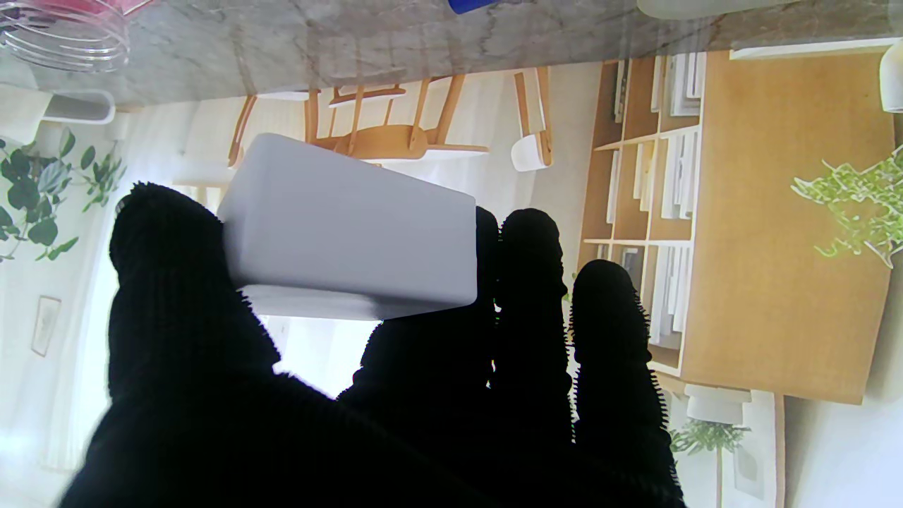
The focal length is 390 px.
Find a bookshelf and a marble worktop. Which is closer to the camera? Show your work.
Bookshelf: at (741, 212), depth ≈ 38.7 cm
Marble worktop: at (352, 41), depth ≈ 45.9 cm
Compare the depths: 38.7 < 45.9
Answer: bookshelf
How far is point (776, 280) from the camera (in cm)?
37.0
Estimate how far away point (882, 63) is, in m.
0.36
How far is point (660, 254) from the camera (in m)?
0.41
